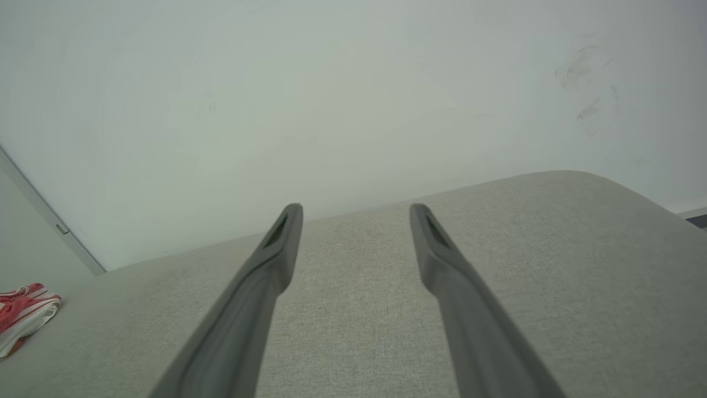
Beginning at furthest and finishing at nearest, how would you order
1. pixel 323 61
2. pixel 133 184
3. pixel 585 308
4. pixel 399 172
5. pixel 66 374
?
pixel 133 184, pixel 399 172, pixel 323 61, pixel 66 374, pixel 585 308

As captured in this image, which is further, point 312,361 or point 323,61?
point 323,61

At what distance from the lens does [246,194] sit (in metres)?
0.689

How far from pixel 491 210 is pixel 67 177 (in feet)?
3.495

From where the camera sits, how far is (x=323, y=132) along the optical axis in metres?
0.600

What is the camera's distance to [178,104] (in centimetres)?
60.4

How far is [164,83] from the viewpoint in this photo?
23.08 inches

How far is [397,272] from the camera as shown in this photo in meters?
0.311

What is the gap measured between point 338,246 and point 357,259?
0.172ft

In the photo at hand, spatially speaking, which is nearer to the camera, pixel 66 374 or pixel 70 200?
pixel 66 374

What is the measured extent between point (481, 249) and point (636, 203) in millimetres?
207

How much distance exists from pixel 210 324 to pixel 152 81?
0.728m

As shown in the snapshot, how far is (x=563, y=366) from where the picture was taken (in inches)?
7.30

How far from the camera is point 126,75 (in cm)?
58.5

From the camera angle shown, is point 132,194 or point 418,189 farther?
point 132,194

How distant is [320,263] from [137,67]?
609 mm

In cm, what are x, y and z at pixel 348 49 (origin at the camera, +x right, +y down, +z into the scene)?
(-0.8, -28.8, 52.4)

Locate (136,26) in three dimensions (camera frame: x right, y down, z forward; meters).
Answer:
(-0.453, -0.355, 0.540)

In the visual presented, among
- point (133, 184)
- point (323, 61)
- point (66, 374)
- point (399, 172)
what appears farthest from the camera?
point (133, 184)

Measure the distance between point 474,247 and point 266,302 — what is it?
11.57 inches

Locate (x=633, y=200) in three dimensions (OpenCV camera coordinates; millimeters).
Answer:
(352, 6, 320)

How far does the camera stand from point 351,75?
54.4 centimetres

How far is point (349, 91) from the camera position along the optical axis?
558 mm
